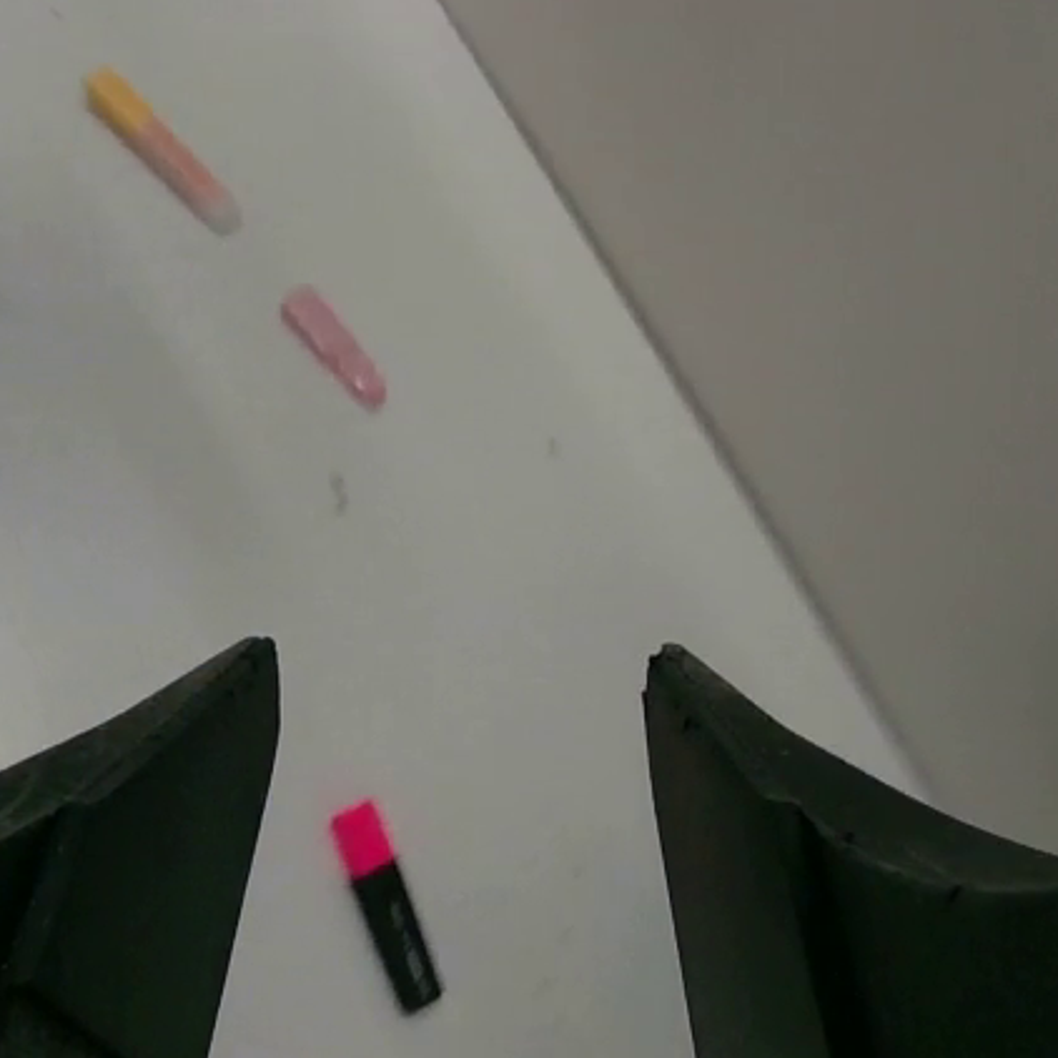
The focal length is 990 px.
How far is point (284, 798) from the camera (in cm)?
50.4
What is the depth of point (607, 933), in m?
0.562
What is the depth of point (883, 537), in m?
0.685
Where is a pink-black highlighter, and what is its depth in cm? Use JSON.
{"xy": [387, 908], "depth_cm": 49.4}
